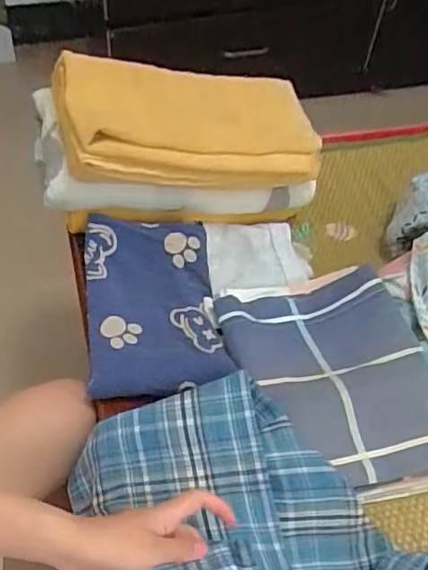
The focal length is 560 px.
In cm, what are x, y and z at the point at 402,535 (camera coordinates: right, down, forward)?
(18.4, 24.7, 53.9)

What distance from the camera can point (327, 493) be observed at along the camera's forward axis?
513 mm

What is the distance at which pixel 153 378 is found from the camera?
22.42 inches

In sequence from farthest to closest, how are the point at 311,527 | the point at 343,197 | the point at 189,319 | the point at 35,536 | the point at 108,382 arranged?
the point at 343,197
the point at 189,319
the point at 108,382
the point at 311,527
the point at 35,536

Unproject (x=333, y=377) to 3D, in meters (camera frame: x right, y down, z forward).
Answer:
(0.119, 0.098, 0.577)

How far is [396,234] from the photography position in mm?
793

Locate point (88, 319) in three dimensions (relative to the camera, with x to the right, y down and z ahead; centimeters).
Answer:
(-14.3, 4.1, 62.8)

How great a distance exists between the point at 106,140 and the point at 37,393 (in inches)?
11.03

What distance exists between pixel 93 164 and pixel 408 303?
1.289 feet

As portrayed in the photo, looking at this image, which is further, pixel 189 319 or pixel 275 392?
pixel 189 319

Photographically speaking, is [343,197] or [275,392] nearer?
[275,392]

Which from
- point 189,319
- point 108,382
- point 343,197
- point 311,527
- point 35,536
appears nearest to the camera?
point 35,536

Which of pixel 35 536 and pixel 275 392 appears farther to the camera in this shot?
pixel 275 392

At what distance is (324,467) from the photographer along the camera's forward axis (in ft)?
1.70

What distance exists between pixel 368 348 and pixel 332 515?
20.5cm

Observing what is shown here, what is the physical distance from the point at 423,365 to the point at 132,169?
1.234 ft

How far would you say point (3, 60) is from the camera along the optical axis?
1873 mm

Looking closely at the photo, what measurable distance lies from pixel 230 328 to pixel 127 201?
207 millimetres

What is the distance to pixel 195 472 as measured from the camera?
0.51m

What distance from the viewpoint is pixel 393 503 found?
558 millimetres

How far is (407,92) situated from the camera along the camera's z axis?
2.01 meters

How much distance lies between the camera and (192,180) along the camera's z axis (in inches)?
27.71

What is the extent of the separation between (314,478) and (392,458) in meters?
0.08
